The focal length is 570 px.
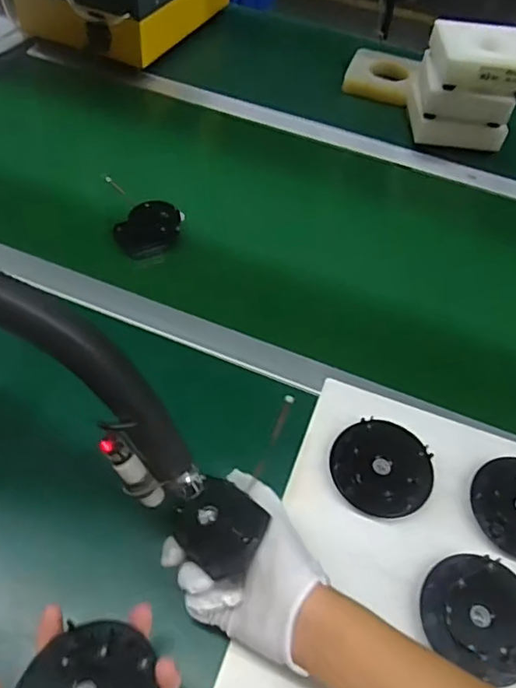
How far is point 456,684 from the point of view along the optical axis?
356 millimetres

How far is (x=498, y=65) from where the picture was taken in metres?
0.757

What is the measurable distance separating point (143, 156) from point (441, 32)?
0.517 meters

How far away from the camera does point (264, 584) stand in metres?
0.391

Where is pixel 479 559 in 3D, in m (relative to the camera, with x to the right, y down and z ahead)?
(0.188, 0.182, 0.480)

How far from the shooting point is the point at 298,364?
2.007 feet

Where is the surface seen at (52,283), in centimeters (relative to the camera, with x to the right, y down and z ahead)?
(-23.2, -6.8, 63.9)

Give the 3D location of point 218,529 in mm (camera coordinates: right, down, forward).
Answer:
(-31, 147, 449)

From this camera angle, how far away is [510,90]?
0.785m

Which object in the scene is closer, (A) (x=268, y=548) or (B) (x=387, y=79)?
(A) (x=268, y=548)

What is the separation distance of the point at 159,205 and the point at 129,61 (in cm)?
36.7

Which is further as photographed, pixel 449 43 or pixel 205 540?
pixel 449 43

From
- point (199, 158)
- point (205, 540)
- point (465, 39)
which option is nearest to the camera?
point (205, 540)

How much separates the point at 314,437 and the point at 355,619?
19.0cm

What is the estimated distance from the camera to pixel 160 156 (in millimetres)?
999

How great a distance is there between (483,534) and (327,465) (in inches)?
5.77

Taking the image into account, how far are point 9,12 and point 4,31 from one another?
0.049m

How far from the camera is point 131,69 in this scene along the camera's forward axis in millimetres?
943

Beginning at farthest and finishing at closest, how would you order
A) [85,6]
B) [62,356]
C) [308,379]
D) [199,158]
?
[199,158]
[85,6]
[308,379]
[62,356]

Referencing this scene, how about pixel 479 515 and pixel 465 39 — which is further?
pixel 465 39

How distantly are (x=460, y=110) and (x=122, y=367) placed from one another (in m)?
0.701

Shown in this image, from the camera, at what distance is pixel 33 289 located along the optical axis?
0.618 meters

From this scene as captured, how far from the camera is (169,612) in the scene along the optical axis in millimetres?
482
